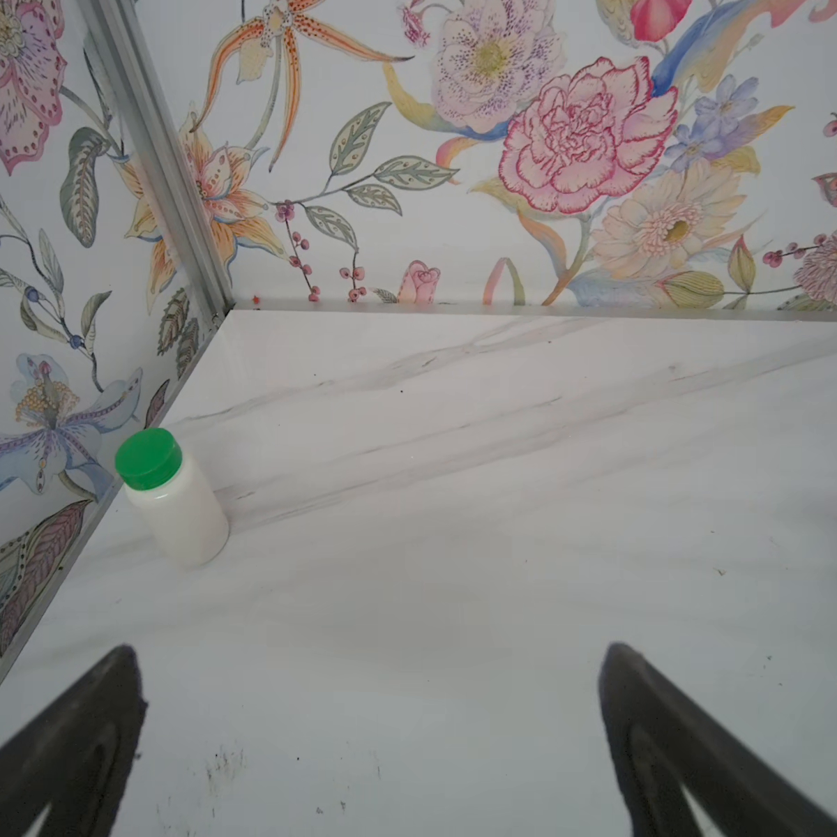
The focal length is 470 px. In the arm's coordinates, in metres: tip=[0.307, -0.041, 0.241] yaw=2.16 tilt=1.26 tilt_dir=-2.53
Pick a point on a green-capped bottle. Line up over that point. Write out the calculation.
Green-capped bottle: at (175, 501)
Going straight down, the gripper lands at: (406, 830)
Error right in the picture ≈ -0.144 m
Error up in the picture ≈ 0.157 m
Picture right, in the arm's axes = (cos(yaw), sin(yaw)) = (cos(2.16), sin(2.16)) = (-0.556, 0.831)
Picture up, in the arm's axes = (-sin(yaw), cos(yaw)) = (-0.831, -0.556)
Move = error right × picture right + error up × picture up = -0.144 × (-0.556, 0.831) + 0.157 × (-0.831, -0.556) = (-0.050, -0.207) m
Goal = tip + move = (0.307, -0.041) + (-0.050, -0.207) = (0.257, -0.248) m
Distance to move = √((-0.050)² + (-0.207)²) = 0.213 m
Lined up before moving (within 0.02 m)? 0.213 ≥ 0.02, so no
